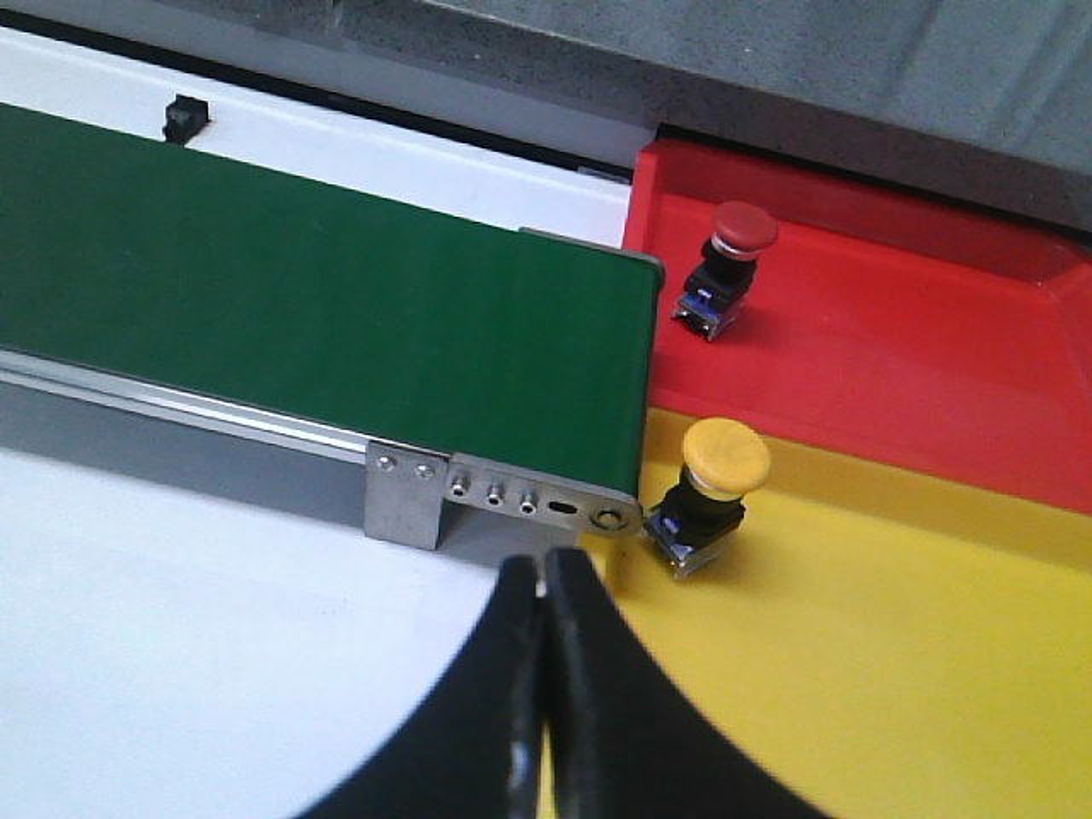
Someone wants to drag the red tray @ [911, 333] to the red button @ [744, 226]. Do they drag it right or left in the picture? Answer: Left.
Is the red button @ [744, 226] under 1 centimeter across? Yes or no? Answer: No.
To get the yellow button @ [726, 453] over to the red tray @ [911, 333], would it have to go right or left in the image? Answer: Right.
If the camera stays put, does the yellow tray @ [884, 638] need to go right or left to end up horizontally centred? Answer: Left.
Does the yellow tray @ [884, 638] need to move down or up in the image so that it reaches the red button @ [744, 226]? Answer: Up.
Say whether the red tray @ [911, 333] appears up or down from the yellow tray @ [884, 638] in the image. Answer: Up.
